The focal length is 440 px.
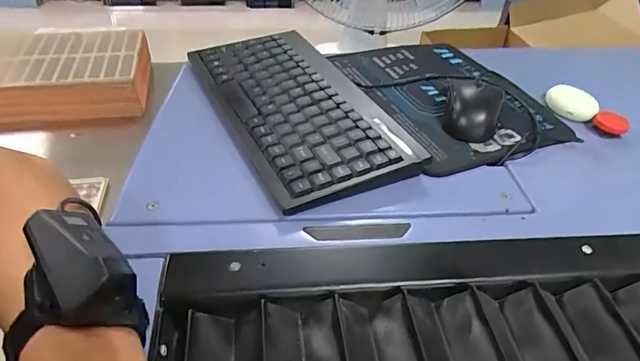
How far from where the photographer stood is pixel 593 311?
318mm

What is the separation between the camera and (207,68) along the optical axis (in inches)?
20.11

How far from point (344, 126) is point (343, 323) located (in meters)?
0.195

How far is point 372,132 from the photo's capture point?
414 mm

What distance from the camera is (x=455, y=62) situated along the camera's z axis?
605mm

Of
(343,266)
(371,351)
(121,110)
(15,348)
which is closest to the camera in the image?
(15,348)

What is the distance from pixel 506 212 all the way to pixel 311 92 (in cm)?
22.6

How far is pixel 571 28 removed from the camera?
50.85 inches

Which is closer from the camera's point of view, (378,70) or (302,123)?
(302,123)

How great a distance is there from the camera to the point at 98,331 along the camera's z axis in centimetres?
22.3

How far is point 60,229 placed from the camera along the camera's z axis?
0.221 m

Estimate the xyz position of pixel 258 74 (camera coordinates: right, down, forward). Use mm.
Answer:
(-68, -118, 489)

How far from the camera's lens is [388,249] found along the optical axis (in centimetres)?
33.3

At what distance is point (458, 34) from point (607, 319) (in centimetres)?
104.5

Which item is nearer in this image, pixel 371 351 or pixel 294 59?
pixel 371 351

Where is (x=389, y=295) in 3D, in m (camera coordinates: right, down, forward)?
(0.050, 0.083, 0.316)

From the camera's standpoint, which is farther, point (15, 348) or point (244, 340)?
point (244, 340)

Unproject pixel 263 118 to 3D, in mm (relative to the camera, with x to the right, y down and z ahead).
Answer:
(-56, -61, 432)

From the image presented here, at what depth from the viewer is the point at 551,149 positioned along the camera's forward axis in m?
0.460

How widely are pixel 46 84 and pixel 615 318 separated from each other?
0.985 m

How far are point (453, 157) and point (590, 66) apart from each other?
0.349m

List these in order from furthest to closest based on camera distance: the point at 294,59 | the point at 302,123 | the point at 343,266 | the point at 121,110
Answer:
the point at 121,110, the point at 294,59, the point at 302,123, the point at 343,266

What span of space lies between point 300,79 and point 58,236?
320 millimetres
